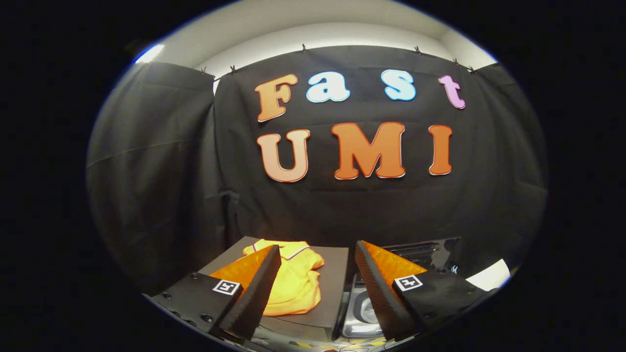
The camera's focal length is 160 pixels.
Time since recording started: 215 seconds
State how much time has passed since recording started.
215 seconds
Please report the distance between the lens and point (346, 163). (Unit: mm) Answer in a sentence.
I'd estimate 823 millimetres.
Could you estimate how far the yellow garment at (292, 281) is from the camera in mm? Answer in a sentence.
That's 294 millimetres.
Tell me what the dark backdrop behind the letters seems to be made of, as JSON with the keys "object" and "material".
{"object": "dark backdrop", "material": "fabric"}
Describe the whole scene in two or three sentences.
The round fisheye view shows a space enclosed by black curtains, with large colourful letters spelling "Fast UMI" on the back one. Two gripper fingers with orange parts and black-and-white markers reach in from the bottom. Near them, a crumpled yellow cloth item lies on a dark surface, and a black case-like object sits to the right.
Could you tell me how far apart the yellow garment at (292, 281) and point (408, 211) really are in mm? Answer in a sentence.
That's roughly 782 millimetres.
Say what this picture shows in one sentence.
A fisheye view past two gripper fingers shows a crumpled yellow garment on a dark surface, with colourful letters reading "Fast UMI" on a black curtain behind.
